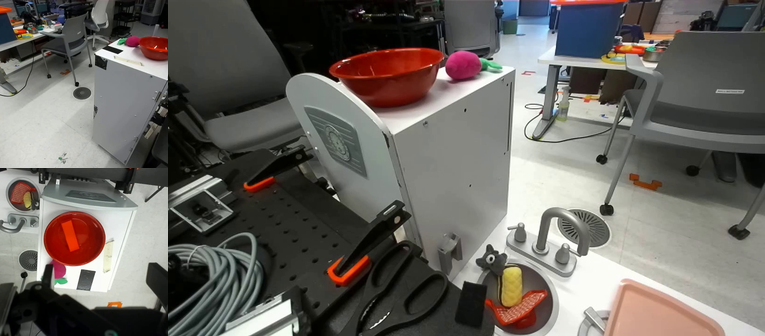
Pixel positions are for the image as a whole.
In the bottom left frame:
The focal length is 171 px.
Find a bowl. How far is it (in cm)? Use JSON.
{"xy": [90, 245], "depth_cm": 48.4}
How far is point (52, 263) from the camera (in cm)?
52.0
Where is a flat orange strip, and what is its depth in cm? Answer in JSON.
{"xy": [70, 236], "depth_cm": 47.2}
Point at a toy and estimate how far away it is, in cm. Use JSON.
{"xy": [59, 271], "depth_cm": 50.8}
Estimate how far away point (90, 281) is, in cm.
57.3
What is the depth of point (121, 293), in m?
1.770
